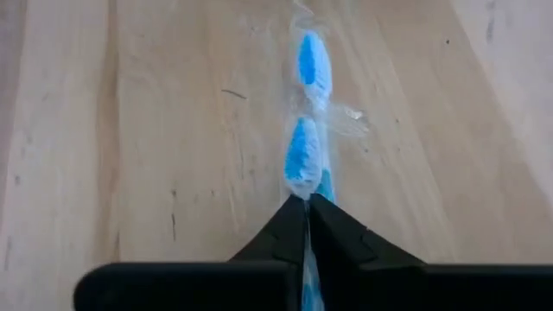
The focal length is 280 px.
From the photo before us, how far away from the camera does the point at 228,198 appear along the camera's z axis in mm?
118

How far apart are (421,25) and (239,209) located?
0.139m

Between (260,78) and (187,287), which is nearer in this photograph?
(187,287)

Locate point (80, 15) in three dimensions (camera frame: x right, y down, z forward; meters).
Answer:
(-0.105, -0.075, 0.147)

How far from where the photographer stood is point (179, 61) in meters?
0.139

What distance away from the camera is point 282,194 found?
0.119 meters

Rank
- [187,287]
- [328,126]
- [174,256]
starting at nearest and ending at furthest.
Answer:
[187,287] < [174,256] < [328,126]

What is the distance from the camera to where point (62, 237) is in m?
0.111

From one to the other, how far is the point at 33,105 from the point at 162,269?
143mm

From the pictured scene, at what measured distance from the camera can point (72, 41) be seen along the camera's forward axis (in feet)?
0.465

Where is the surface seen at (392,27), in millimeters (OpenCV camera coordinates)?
(63, -71, 151)

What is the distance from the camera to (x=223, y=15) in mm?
150

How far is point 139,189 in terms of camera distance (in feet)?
0.386

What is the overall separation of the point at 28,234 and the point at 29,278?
0.017m

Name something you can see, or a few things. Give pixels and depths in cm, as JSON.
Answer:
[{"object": "blue-and-white toothbrush", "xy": [303, 160], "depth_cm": 11.5}]

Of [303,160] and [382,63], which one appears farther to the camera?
[382,63]

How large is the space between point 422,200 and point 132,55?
0.508 ft

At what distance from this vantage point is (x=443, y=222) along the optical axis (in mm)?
117
